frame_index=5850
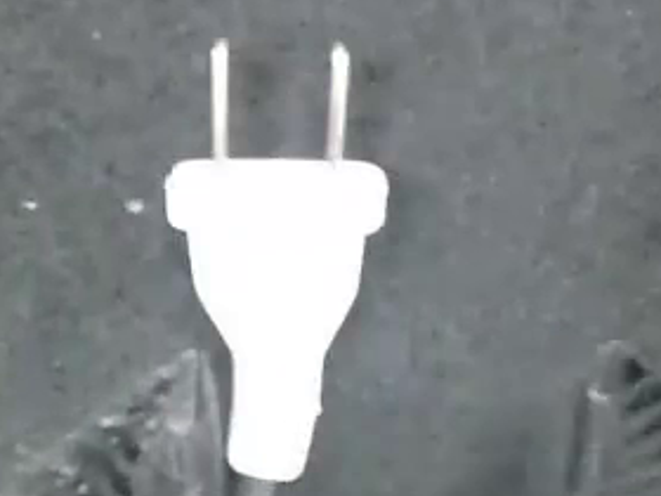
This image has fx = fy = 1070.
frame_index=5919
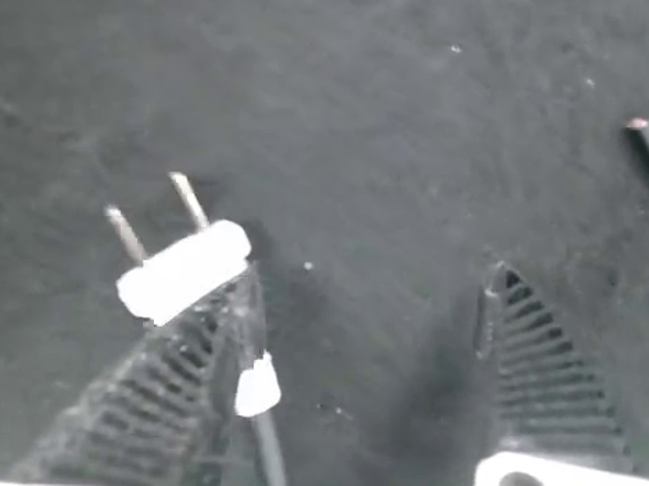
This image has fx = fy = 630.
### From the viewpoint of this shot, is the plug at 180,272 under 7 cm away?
Nope

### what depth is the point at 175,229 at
12.6 cm

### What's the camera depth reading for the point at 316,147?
12.6 cm

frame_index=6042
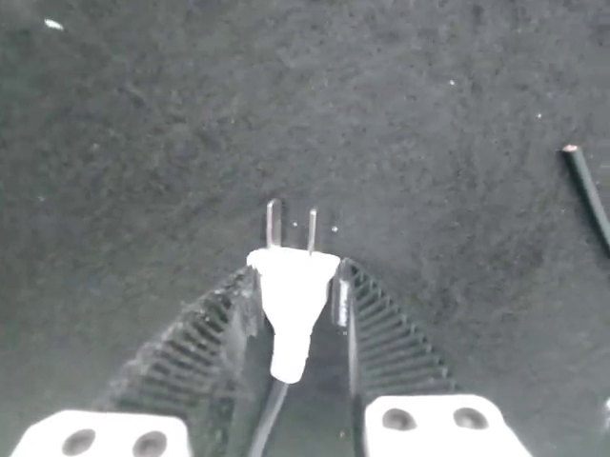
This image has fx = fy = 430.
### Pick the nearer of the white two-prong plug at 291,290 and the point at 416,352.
The point at 416,352

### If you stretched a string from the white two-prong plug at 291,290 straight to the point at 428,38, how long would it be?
7.9 cm

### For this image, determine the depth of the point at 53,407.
13.0 cm

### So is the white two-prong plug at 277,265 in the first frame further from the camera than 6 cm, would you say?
Yep

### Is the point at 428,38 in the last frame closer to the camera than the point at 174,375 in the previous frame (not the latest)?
Nope

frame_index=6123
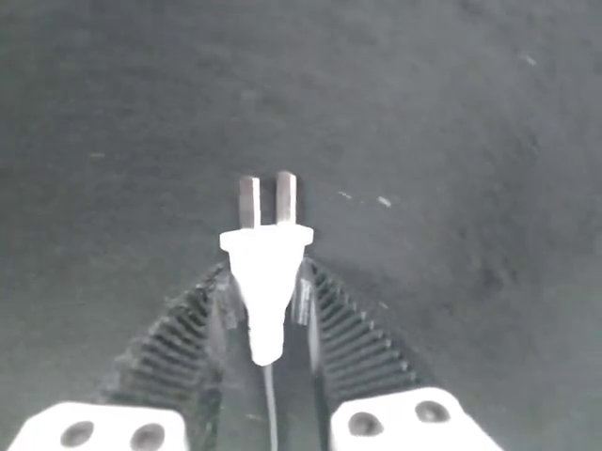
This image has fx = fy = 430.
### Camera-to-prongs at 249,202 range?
12.0 cm

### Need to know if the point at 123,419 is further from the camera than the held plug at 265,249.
Nope

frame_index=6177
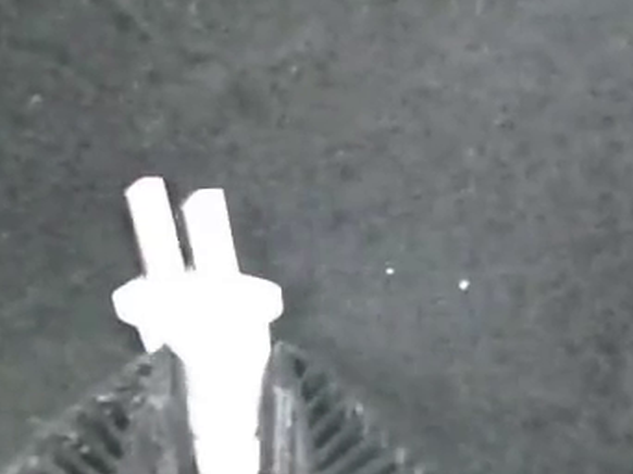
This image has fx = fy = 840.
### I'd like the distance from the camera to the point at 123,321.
12.5 cm

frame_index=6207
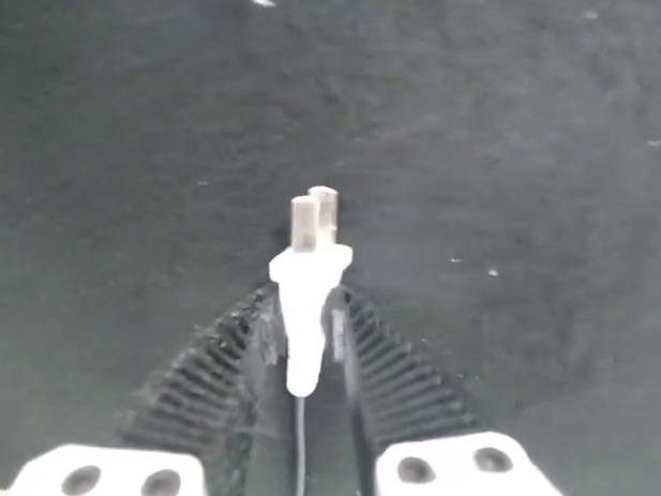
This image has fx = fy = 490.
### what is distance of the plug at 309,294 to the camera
11.8 cm

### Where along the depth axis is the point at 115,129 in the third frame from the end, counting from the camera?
11.2 cm

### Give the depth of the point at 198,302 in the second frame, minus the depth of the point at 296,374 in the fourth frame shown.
-2.6 cm

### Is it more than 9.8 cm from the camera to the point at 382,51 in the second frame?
Yep

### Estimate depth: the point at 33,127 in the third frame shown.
11.2 cm

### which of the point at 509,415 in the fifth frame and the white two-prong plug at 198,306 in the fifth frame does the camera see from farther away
The point at 509,415 in the fifth frame

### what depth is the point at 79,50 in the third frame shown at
10.9 cm

